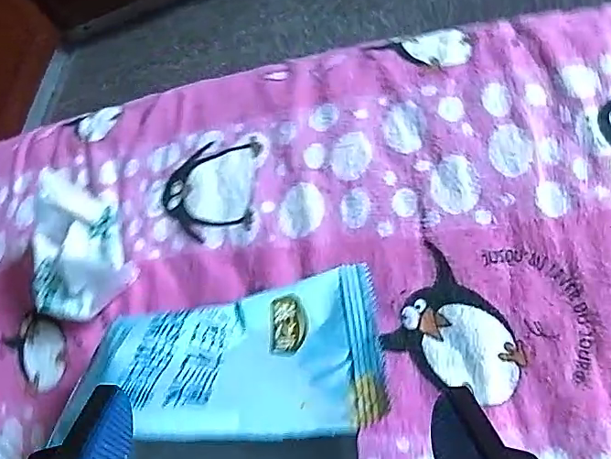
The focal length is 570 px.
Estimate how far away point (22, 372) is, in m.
0.254
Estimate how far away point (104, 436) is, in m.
0.102
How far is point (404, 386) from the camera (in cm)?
17.7
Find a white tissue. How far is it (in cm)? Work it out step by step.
Position in the image: (82, 270)
Edge pixels: (84, 190), (84, 320)
Apparent span = 320 − 190 = 130 px
Actual span ≈ 5.6 cm
Depth = focal length × actual span / apparent span = 570 × 5.6 / 130 = 24.6 cm
